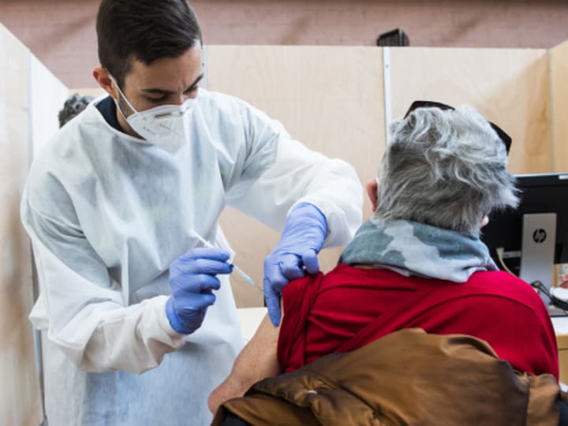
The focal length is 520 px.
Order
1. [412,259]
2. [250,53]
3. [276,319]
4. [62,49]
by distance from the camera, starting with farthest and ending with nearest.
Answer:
[62,49], [250,53], [276,319], [412,259]

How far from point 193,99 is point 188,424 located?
735 millimetres

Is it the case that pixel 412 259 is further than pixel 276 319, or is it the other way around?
pixel 276 319

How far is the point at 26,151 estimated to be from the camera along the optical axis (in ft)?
5.91

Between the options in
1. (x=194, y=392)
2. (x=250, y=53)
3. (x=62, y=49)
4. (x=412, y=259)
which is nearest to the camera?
(x=412, y=259)

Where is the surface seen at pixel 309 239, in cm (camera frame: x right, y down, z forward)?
(5, 5, 103)

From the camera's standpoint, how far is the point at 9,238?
162cm

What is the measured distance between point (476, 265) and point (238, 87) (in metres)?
2.01

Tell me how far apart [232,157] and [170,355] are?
49 cm

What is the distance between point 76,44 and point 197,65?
4.22 meters

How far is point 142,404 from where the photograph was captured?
1137 mm

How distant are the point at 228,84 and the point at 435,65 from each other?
3.68 ft

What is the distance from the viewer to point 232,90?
2.64 m

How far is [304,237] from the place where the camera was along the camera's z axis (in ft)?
3.38

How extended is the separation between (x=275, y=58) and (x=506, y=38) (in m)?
3.40

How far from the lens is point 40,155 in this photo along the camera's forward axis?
1.10m

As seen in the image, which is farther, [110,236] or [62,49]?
[62,49]

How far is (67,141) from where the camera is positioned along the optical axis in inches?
43.1

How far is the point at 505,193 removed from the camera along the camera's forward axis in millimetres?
909

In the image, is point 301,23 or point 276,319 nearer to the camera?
point 276,319

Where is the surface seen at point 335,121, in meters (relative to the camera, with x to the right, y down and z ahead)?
(0.27, -0.48, 2.71)

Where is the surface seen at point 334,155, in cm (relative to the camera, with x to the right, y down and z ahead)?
(26, -30, 272)

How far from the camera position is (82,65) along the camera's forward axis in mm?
4684
